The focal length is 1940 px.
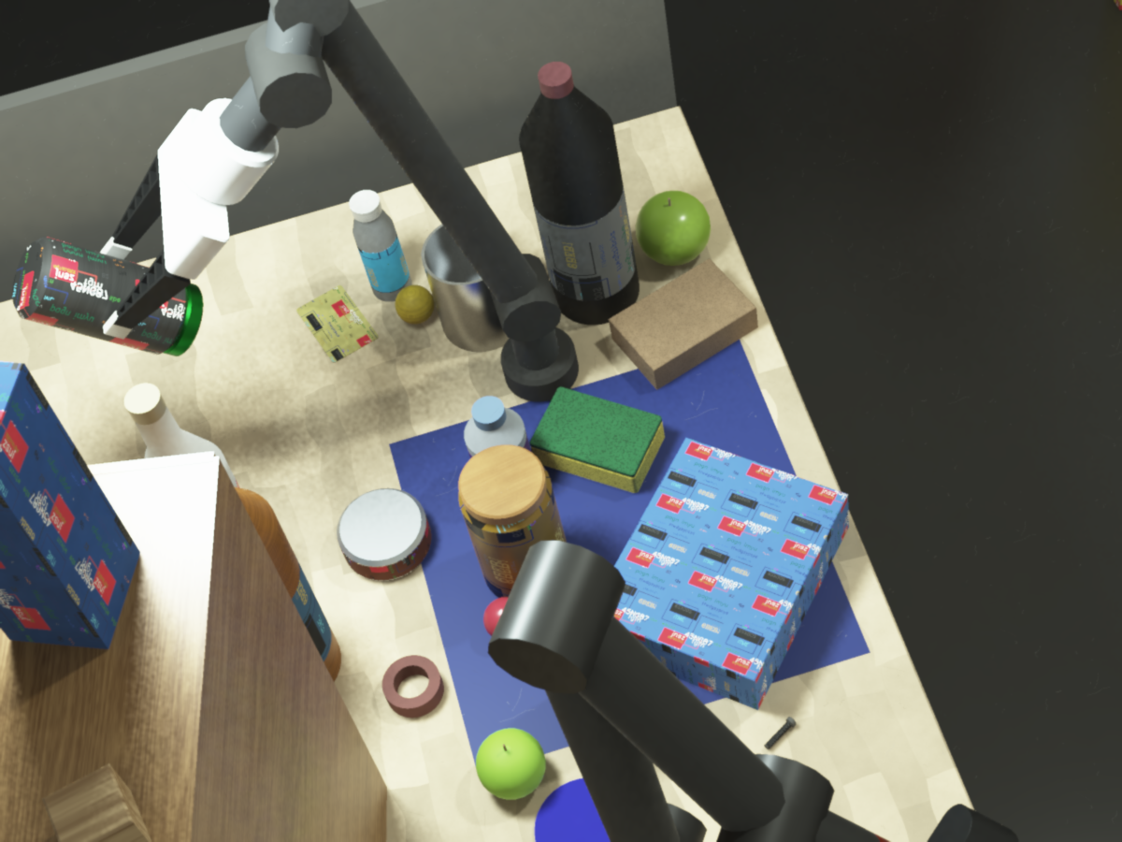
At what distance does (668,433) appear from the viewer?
186.1 centimetres

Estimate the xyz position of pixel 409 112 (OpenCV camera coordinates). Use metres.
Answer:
(-0.122, -0.249, 1.573)

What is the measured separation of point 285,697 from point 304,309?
28.13 inches

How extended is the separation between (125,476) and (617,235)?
71.5 centimetres

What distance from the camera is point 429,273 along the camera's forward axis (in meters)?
1.87

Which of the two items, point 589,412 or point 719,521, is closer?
point 719,521

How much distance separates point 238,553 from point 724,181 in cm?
198.5

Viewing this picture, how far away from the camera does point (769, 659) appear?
166.0 cm

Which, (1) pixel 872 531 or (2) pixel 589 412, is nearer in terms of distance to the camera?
(2) pixel 589 412

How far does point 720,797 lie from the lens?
122.2 cm

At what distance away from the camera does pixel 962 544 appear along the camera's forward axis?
271.9 cm

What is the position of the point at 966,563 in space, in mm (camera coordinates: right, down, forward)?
(564, 198, 2702)

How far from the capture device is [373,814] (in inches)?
63.92

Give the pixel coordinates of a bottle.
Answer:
[379, 246]

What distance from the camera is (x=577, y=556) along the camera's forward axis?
3.778ft

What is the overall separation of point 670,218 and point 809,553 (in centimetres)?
40.2

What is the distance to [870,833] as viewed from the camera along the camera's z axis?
1287 mm

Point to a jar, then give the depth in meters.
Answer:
[507, 511], 1.654 meters

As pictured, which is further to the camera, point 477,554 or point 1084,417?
point 1084,417
